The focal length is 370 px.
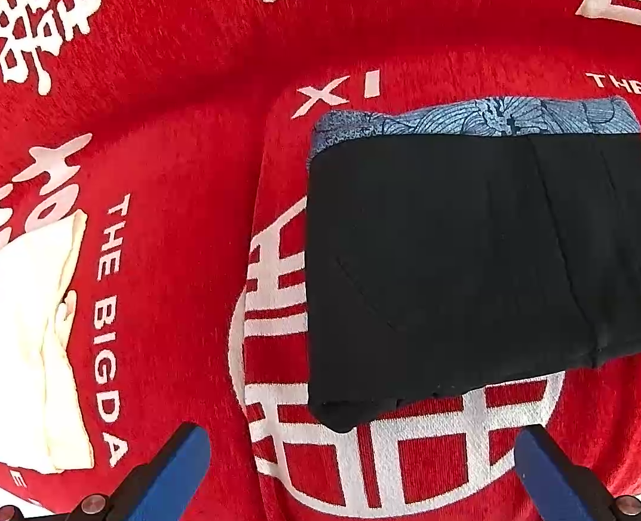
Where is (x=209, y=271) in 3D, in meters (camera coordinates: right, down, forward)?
(-0.106, 0.008, 0.340)

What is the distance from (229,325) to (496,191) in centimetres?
24.3

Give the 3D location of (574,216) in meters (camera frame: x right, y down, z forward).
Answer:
(0.160, -0.035, 0.195)

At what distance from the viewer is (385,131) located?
22.8 centimetres

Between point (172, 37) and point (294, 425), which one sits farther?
point (172, 37)

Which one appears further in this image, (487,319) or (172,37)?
(172,37)

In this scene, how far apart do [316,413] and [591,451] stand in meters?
0.216

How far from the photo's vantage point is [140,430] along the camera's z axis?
28.8 centimetres

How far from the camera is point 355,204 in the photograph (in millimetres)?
222

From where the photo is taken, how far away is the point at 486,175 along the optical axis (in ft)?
0.709

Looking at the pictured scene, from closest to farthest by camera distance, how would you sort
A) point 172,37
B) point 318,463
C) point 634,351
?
point 634,351, point 318,463, point 172,37

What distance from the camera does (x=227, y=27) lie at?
1.069 feet

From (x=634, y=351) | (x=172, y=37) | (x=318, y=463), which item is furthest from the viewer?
(x=172, y=37)

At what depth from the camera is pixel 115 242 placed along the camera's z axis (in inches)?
14.33

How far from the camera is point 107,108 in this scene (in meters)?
0.395

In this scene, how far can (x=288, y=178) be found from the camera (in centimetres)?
36.1

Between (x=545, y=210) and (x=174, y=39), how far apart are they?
1.282ft

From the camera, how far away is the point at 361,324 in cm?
20.2

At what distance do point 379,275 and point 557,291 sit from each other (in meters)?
0.107

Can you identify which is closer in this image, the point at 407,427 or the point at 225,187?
the point at 407,427

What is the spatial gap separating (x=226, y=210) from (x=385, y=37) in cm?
25.6

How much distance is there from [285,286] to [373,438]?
0.146 metres

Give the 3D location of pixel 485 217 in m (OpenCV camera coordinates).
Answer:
(0.099, -0.029, 0.207)
